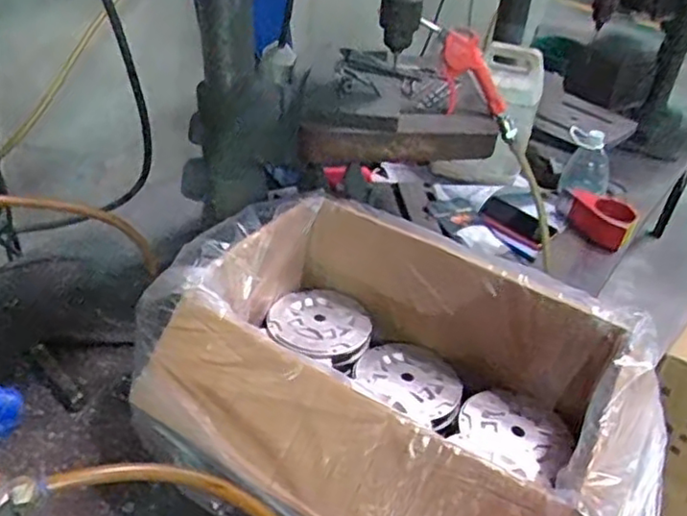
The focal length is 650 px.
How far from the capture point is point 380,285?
886 millimetres

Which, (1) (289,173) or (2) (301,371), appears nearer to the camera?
(2) (301,371)

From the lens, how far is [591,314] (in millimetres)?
718

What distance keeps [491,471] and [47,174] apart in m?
1.008

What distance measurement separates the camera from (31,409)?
83.4 cm

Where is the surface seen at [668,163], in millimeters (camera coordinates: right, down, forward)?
(848, -246, 1695)

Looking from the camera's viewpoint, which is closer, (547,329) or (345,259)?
(547,329)

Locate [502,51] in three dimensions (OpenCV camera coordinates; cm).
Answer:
(27.3, -35.5, 111.4)

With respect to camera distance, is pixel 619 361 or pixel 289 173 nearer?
pixel 619 361

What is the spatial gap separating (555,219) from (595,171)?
0.205 m

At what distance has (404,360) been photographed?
846mm

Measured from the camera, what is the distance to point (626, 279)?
78.38 inches

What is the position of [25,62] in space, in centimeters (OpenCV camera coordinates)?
(-51.1, -31.3, 103.7)

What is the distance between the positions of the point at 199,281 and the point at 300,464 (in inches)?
8.90

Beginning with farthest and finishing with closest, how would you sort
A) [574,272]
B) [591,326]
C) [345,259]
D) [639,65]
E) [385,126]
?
[639,65] → [574,272] → [345,259] → [385,126] → [591,326]

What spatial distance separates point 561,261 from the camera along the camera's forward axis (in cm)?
113.6

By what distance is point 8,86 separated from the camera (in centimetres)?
106.0

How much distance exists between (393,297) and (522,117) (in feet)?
1.538

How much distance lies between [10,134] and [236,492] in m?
0.909

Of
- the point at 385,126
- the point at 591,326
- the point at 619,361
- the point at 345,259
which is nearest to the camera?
the point at 619,361

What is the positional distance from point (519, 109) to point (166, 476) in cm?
93.5

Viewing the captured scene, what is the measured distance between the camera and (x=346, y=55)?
2.991 ft

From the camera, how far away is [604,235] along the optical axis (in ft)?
3.769
